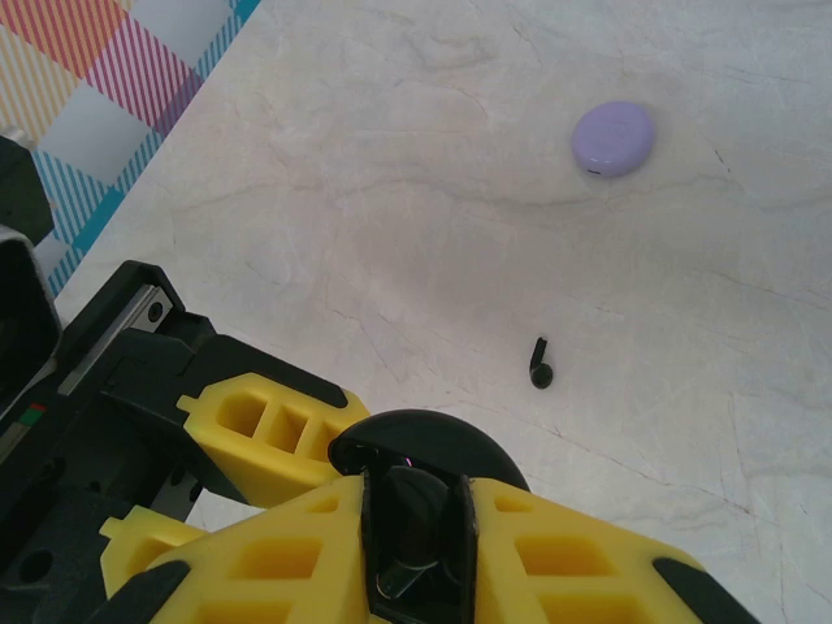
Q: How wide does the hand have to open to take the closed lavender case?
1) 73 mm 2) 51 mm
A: 2
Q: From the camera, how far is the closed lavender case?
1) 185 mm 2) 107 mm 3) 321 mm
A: 3
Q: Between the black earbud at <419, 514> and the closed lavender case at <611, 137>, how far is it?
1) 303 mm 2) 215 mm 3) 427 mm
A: 1
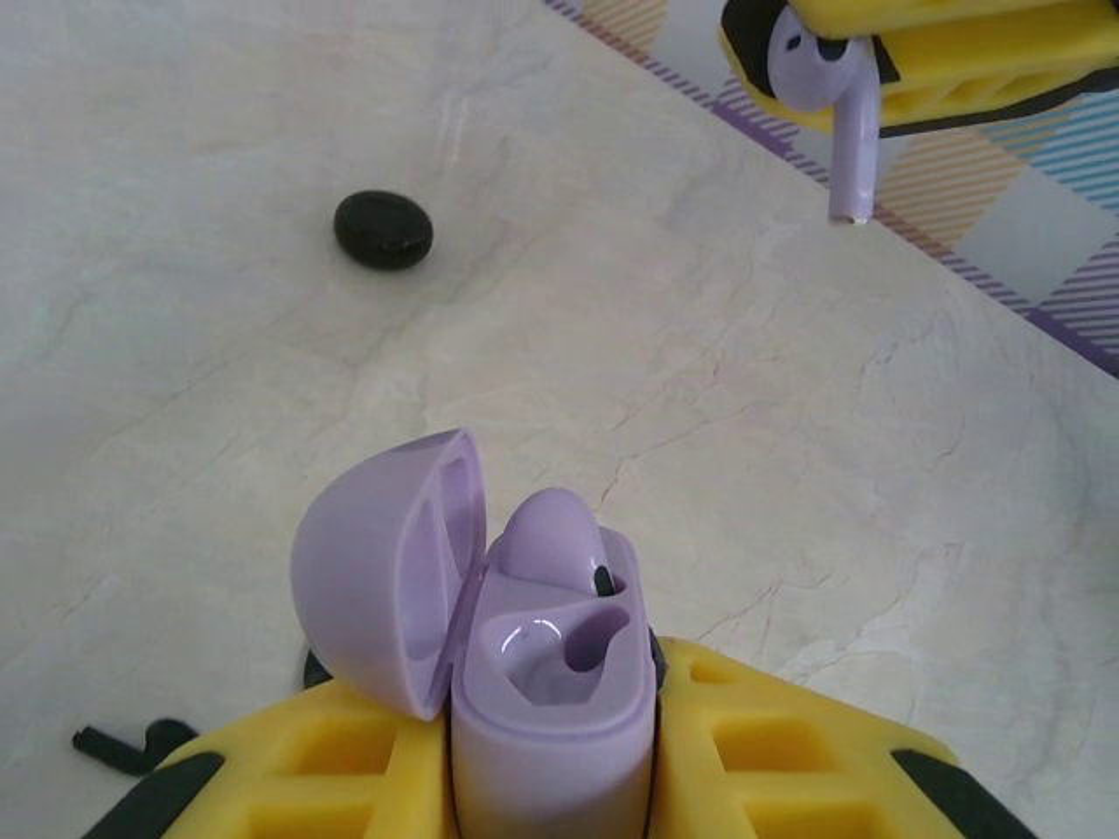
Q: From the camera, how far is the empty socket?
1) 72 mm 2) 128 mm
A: 1
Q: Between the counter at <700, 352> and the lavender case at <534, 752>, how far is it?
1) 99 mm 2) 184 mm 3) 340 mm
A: 3
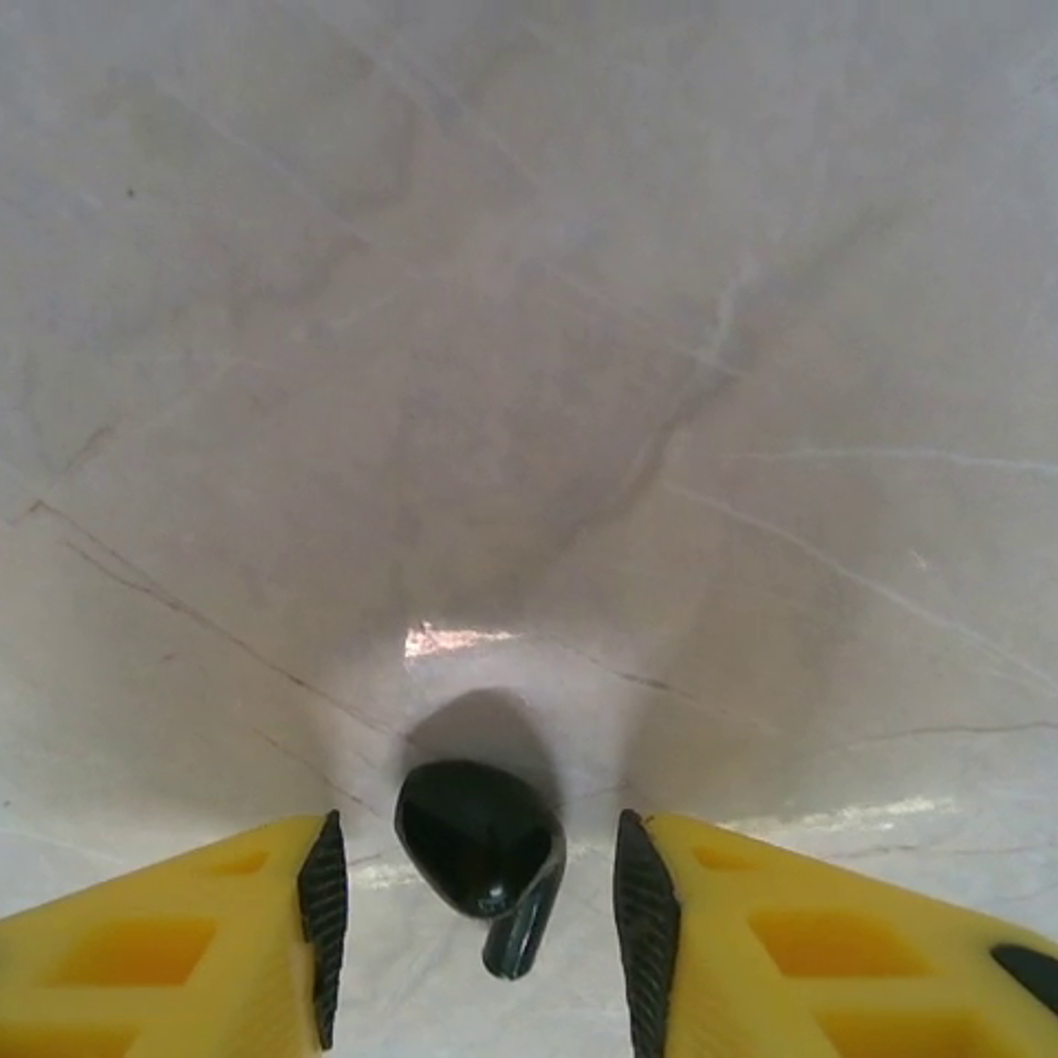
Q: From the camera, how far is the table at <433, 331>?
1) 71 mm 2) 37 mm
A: 1
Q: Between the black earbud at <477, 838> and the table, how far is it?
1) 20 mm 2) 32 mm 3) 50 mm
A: 3
